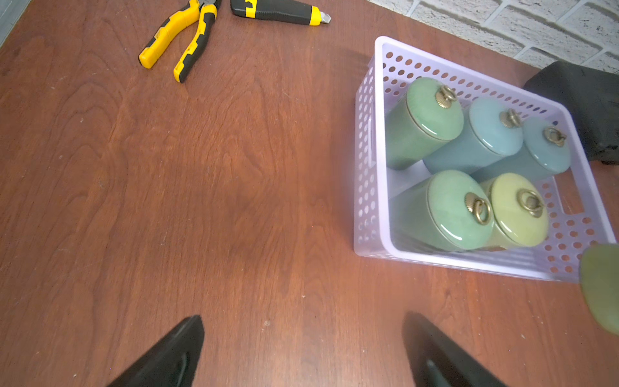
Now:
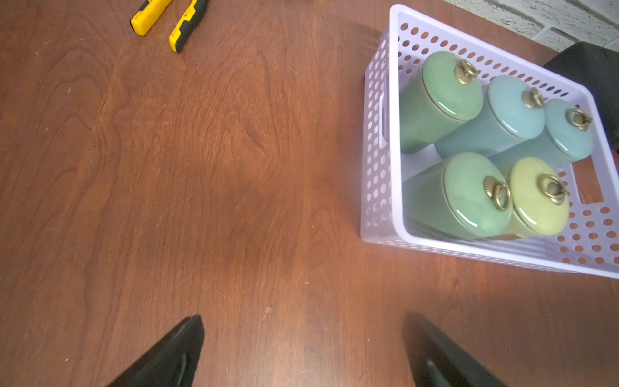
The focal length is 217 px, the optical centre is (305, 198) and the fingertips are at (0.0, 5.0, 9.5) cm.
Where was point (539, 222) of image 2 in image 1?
[520, 234]
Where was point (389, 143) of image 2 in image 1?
[376, 163]
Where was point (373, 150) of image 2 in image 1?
[363, 168]
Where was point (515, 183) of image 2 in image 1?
[496, 198]
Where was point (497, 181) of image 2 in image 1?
[477, 197]
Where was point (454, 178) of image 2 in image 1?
[438, 195]
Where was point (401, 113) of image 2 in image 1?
[388, 134]
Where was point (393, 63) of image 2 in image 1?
[379, 90]
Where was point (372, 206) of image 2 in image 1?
[364, 221]
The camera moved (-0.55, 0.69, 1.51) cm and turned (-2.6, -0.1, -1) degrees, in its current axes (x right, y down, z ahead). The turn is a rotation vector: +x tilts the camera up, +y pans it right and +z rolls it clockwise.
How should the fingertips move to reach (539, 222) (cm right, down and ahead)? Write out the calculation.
Match in image 1: (520, 234)
Lens distortion: small
Corrected for the turn = (520, 234) rotated by (2.6, 0.1, 1) degrees = (519, 228)
Shift in x = 519 − 539 = -20 px
Pixels from centre = 519 − 305 = 214 px
Depth = (focal length × move right − pixels from centre × move ahead) ÷ shift = (217 × (-0.55) − 214 × 1.51) ÷ (-20) = (-119.35 − 323.14) ÷ (-20) = -442.49 ÷ (-20) = 22.1 cm
Right of the camera ≈ 24.0 cm
Down from the camera ≈ 2.3 cm
Offset = (right, down, depth) − fingertips = (24.0, 2.3, 22.1) − (0.0, 5.0, 9.5) = (24.0, -2.7, 12.6) cm
Would closing now pinch that exact spot? no
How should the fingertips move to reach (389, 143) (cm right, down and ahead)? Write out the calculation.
Match in image 1: (376, 163)
Lens distortion: small, but non-square pixels can throw off triangulation
Estimated depth ≈ 19.6 cm
Right of the camera ≈ 7.7 cm
Down from the camera ≈ -4.7 cm
Offset = (right, down, depth) − fingertips = (7.7, -4.7, 19.6) − (0.0, 5.0, 9.5) = (7.7, -9.7, 10.1) cm
Would closing now pinch that exact spot? no
